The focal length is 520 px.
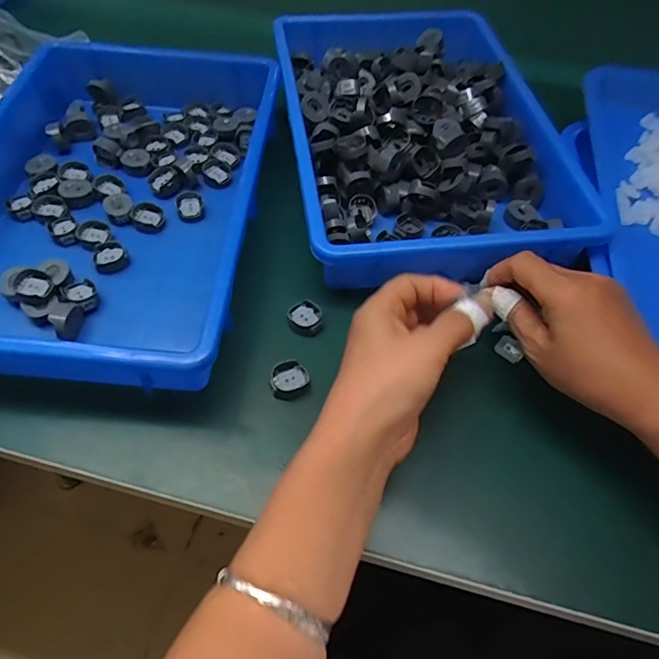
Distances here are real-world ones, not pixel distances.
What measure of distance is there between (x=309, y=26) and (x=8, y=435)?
53.2 centimetres

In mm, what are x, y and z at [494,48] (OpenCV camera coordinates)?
(184, -314, 580)

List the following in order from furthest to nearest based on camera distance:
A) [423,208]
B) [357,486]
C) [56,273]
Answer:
[423,208] → [56,273] → [357,486]

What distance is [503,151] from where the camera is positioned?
1.612 feet

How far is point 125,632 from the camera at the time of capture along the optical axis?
2.882 ft

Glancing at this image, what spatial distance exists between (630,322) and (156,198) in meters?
0.397

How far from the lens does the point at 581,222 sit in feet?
1.491

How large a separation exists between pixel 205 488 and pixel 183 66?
17.33 inches

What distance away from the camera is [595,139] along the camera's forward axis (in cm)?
49.3

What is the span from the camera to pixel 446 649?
1.518 feet

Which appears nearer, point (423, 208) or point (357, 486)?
point (357, 486)

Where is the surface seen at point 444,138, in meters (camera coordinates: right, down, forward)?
(0.106, -0.175, 0.476)

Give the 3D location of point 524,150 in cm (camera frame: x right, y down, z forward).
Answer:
(17.8, -16.4, 47.6)

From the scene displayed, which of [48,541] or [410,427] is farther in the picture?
[48,541]

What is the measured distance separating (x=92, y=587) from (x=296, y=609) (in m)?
0.818

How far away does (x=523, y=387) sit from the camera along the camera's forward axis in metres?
0.394

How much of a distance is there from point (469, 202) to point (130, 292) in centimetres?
31.8

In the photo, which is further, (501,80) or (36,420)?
(501,80)

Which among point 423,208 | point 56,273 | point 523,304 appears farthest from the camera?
point 423,208

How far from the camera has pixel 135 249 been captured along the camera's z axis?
17.62 inches

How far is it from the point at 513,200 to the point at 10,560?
1004 millimetres

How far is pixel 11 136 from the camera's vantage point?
0.481 m

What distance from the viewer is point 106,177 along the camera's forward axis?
1.598 feet
